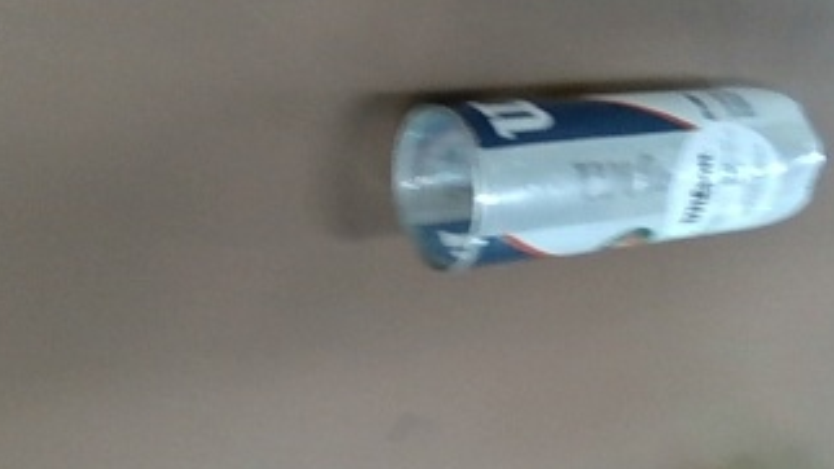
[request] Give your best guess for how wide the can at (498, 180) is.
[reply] 7cm
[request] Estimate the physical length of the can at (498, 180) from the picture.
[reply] 22cm
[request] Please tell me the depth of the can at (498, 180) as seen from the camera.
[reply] 43cm
